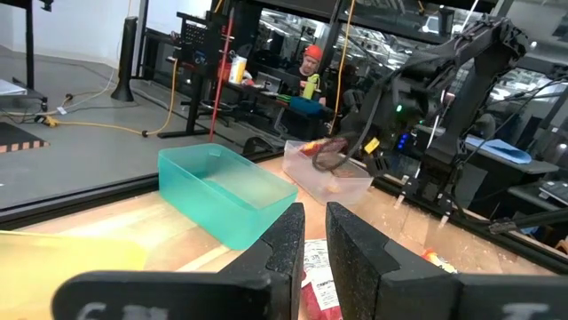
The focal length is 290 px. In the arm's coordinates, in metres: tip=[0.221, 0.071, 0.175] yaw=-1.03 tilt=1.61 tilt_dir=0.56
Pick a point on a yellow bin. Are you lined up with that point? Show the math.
Yellow bin: at (44, 259)
Going straight down, the gripper lands: below the picture
Offset right in the picture ≈ -0.159 m
Offset up in the picture ≈ 0.084 m
Picture right, in the arm's axes = (cos(yaw), sin(yaw)) = (cos(-1.03), sin(-1.03)) = (0.515, -0.857)
Picture up, in the arm's axes = (-sin(yaw), cos(yaw)) = (0.857, 0.515)
Move = offset right × picture right + offset up × picture up = -0.159 × (0.515, -0.857) + 0.084 × (0.857, 0.515) = (-0.010, 0.180) m
New position = tip + move = (0.221, 0.071) + (-0.010, 0.180) = (0.211, 0.251) m
Length of the move = √((-0.010)² + 0.180²) = 0.180 m
Lined up (within 0.02 m)? 0.180 ≥ 0.02, so no
